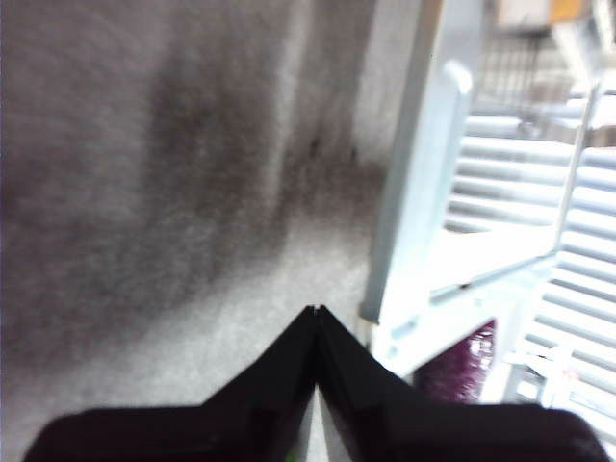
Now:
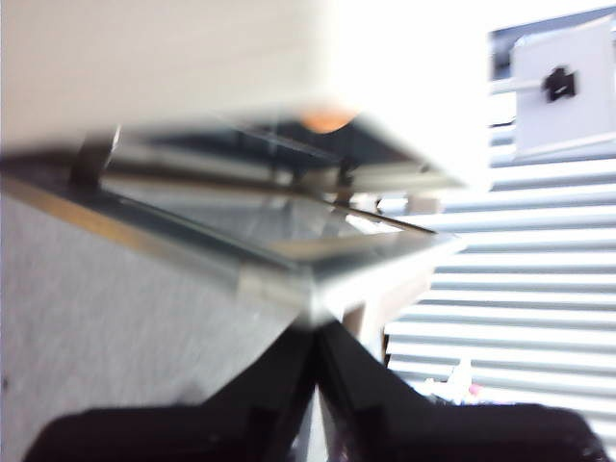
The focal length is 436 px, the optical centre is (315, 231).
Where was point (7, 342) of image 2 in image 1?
[366, 96]
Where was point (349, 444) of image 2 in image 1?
on the gripper
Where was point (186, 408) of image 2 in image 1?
on the gripper
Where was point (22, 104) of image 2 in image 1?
out of view
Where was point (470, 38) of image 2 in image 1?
out of view
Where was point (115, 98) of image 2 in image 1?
out of view
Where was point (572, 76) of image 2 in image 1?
out of view
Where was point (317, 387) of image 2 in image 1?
on the gripper
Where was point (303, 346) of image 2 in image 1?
on the gripper
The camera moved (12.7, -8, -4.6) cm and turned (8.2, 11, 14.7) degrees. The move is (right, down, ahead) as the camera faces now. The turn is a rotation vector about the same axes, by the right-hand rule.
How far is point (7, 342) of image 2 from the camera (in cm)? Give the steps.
Match in image 1: (366, 96)
Lens distortion: small
With the camera's turn undone = (366, 96) rotated by (-8.2, -11, -14.7) degrees = (255, 164)
Parallax in x = 255 - 7 = 248 px
Pixels from centre = 255 - 315 = -60 px
Depth = (focal length * move right - pixels from centre * move ahead) / parallax = (436 * 12.7 - (-60) * (-4.6)) / 248 = (5537.2 - 276) / 248 = 5261.2 / 248 = 21.2 cm
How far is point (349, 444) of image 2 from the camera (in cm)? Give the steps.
Match in image 1: it moves with the camera, so can't triangulate
Depth ~ 7.8 cm
